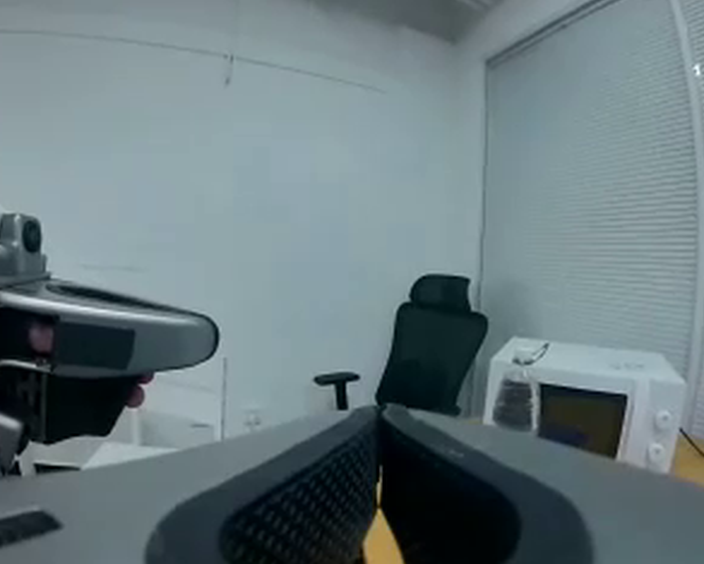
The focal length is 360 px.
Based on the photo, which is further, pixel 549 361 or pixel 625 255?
pixel 625 255

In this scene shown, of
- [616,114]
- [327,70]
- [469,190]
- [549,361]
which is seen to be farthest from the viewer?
[469,190]

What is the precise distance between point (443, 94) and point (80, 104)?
1896 mm

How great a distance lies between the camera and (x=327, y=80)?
1.679m

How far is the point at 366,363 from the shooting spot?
188.7 cm

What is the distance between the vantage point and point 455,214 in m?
1.979

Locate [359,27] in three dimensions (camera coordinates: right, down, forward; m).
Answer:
(0.017, -1.389, 1.695)

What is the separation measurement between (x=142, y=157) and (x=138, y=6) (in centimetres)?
76.9

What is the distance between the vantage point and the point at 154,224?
4.926 feet

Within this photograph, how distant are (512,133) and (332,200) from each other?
97.2 cm

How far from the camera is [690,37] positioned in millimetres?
746

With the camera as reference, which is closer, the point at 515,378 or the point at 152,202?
the point at 515,378

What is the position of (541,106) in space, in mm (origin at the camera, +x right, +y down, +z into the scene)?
(879, -800, 1418)

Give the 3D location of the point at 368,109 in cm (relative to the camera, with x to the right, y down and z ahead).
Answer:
(7.9, -90.7, 176.6)

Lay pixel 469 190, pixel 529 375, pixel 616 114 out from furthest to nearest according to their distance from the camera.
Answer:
pixel 469 190 > pixel 616 114 > pixel 529 375

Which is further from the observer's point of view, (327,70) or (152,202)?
(327,70)

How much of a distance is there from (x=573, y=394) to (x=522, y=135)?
1.317 m

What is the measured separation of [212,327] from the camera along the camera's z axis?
0.184 metres

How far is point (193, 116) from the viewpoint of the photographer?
1.495 meters

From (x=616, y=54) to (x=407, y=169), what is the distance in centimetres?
114.7

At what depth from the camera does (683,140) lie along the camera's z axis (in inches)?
33.64

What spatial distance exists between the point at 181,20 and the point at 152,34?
0.512ft

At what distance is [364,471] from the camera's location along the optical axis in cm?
10.3
